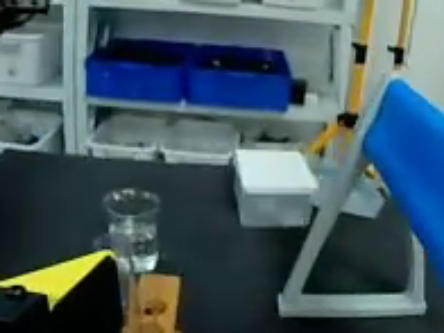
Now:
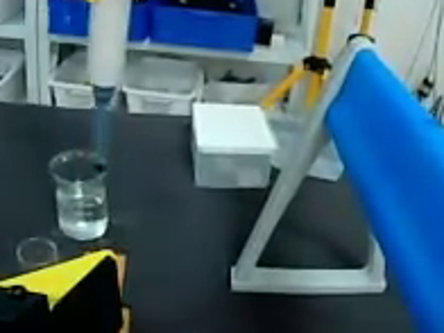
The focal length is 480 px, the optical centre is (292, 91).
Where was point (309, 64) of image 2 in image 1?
[342, 120]
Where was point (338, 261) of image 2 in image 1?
[380, 286]
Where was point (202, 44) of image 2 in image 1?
[238, 104]
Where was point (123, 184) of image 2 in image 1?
[171, 225]
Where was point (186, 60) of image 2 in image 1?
[223, 121]
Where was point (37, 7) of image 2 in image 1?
[74, 70]
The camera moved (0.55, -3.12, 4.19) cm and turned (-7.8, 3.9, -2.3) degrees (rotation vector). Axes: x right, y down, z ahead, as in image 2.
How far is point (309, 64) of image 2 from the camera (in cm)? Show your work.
Match in image 1: (342, 120)
Lens distortion: small
Corrected for the turn = (342, 120) rotated by (7.8, -3.9, 2.3) degrees = (309, 56)
Disparity in y = 56 - 64 = -8 px, too small to triangulate
Depth ≈ 187.6 cm
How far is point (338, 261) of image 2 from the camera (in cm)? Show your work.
Match in image 1: (380, 286)
Lens distortion: too large to triangulate
Depth ≈ 52.5 cm
